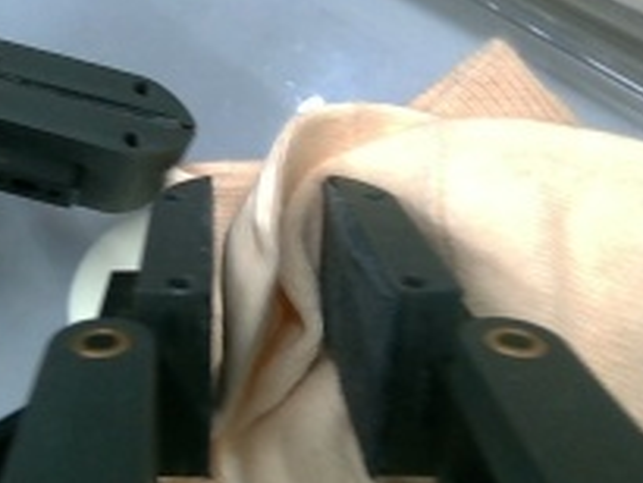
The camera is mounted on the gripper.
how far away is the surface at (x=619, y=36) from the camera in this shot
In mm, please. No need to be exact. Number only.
134
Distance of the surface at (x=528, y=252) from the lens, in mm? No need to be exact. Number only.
86
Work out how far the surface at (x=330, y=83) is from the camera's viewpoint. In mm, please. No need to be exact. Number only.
151
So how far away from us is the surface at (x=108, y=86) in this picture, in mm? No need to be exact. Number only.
117
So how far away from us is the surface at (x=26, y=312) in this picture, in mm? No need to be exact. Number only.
146
